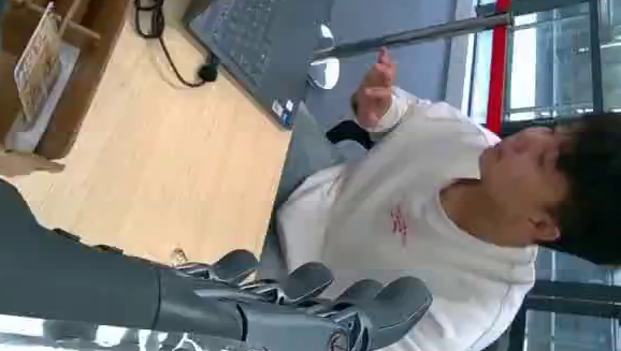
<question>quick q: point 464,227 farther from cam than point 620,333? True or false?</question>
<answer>False.</answer>
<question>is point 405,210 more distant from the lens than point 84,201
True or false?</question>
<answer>True.</answer>
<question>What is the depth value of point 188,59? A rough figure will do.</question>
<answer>23 inches.</answer>
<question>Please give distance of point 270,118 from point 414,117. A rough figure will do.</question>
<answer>12 inches.</answer>
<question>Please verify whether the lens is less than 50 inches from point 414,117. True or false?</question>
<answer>True.</answer>
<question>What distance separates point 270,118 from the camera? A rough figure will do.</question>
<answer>29 inches.</answer>
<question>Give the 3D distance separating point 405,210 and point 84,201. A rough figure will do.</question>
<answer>20 inches.</answer>
